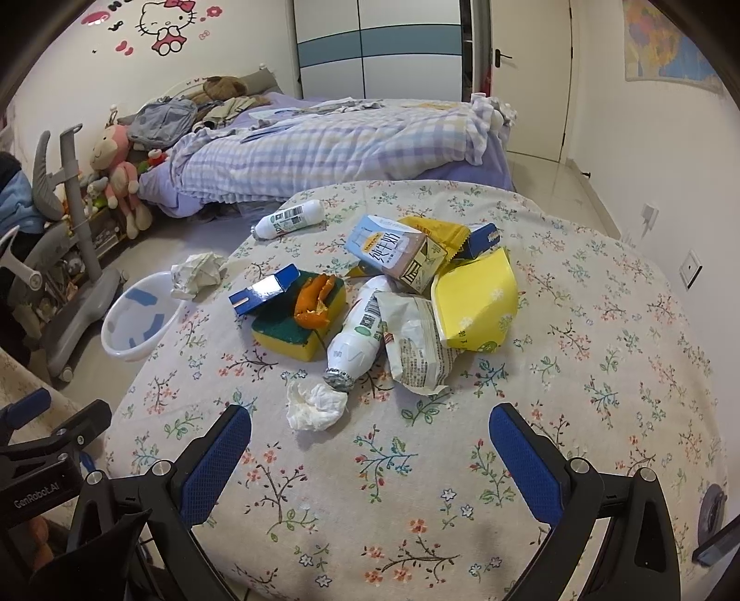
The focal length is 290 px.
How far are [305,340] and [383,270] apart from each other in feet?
0.316

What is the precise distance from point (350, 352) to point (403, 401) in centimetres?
5.6

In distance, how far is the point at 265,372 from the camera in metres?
0.243

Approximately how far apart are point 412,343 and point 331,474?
117mm

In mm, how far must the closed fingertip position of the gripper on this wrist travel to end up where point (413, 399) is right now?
97

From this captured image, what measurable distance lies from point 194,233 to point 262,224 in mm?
1109

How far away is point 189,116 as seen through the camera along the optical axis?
3.313 feet

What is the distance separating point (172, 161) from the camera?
793 mm

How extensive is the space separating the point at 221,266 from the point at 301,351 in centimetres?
24.9

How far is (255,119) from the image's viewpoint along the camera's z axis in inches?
42.42

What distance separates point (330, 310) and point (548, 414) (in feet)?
0.690

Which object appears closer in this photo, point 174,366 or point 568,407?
point 568,407

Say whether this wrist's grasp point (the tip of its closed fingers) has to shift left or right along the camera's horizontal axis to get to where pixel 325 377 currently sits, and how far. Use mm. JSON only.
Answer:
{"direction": "left", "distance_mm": 36}

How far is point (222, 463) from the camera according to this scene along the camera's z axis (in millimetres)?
80

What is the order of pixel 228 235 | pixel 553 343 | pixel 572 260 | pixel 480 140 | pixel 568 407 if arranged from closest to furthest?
1. pixel 568 407
2. pixel 553 343
3. pixel 572 260
4. pixel 480 140
5. pixel 228 235

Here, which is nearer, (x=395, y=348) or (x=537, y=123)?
(x=395, y=348)

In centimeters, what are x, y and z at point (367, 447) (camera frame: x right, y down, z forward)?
(-0.3, 8.8, 19.4)

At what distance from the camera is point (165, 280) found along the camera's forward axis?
0.408 m

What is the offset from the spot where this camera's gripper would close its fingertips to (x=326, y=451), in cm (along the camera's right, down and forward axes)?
(-3.5, 5.5, 6.4)

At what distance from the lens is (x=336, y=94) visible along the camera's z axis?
6.601ft

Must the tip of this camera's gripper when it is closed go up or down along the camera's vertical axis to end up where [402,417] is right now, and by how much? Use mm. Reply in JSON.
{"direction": "down", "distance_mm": 33}

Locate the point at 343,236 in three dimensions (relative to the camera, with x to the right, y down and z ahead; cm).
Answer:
(-4.1, -12.7, 38.7)

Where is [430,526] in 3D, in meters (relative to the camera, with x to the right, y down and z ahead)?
(0.038, 0.131, 0.150)

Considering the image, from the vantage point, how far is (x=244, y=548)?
14.0 centimetres

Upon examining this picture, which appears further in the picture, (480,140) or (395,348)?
(480,140)

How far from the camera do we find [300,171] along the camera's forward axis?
619 millimetres

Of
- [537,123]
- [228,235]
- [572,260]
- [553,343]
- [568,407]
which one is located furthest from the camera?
[537,123]
